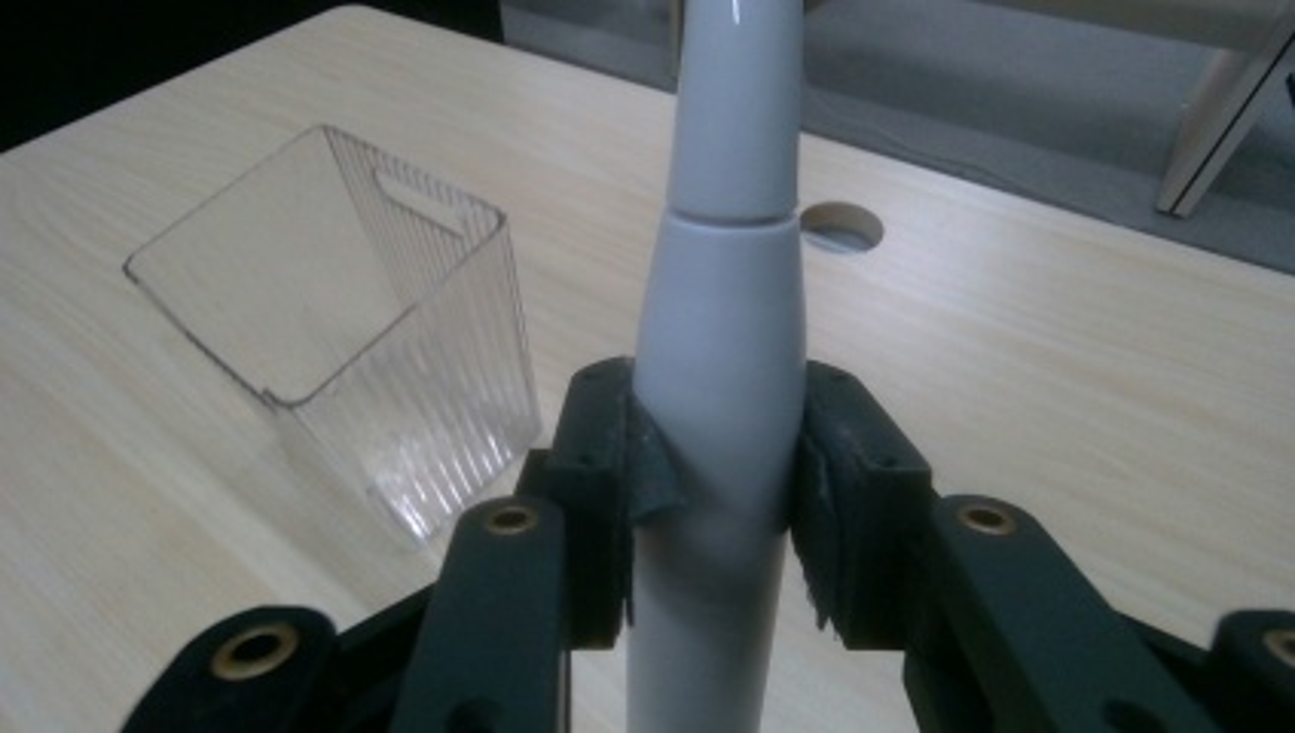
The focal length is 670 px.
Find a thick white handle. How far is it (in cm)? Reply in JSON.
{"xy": [719, 368], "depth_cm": 8.2}
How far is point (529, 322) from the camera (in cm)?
35.2
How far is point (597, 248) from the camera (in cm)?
39.0
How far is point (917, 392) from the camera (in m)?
0.32
